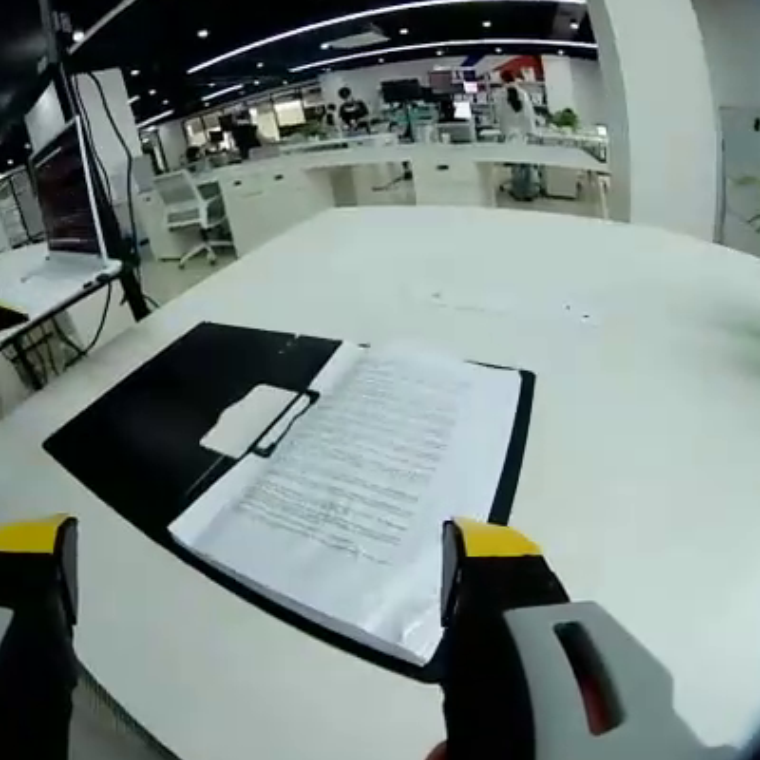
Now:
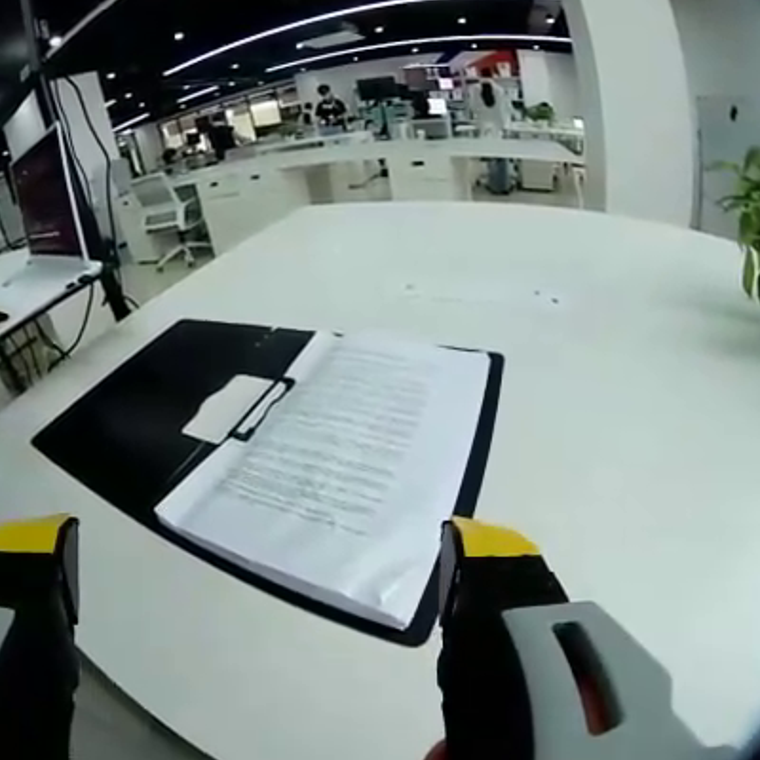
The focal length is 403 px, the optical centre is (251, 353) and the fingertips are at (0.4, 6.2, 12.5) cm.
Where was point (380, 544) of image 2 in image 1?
[404, 575]
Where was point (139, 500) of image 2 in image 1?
[153, 516]
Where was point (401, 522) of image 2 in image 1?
[426, 551]
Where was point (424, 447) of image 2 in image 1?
[452, 470]
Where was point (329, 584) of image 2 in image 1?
[350, 617]
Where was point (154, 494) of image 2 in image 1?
[169, 510]
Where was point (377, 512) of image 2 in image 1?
[402, 540]
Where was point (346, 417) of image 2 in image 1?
[372, 436]
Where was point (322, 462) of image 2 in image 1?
[345, 485]
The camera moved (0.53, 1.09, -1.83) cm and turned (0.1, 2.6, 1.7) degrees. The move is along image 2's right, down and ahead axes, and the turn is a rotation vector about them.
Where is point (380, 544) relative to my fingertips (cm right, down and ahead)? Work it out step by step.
Same point in image 1: (404, 575)
Lens distortion: too large to triangulate
Depth by eye ≈ 23.3 cm
Right of the camera ≈ 8.5 cm
Down from the camera ≈ 12.5 cm
Offset = (right, down, depth) - fingertips = (8.5, 12.5, 23.3) - (0.4, 6.2, 12.5) = (8.1, 6.3, 10.8) cm
Would the fingertips close on that exact spot? no
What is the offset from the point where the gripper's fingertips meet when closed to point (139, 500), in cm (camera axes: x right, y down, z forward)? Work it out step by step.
Same point in image 1: (153, 516)
Lens distortion: too large to triangulate
Depth by eye ≈ 34.1 cm
Right of the camera ≈ -10.2 cm
Down from the camera ≈ 13.5 cm
Offset = (right, down, depth) - fingertips = (-10.2, 13.5, 34.1) - (0.4, 6.2, 12.5) = (-10.6, 7.3, 21.6) cm
Would the fingertips close on that exact spot? no
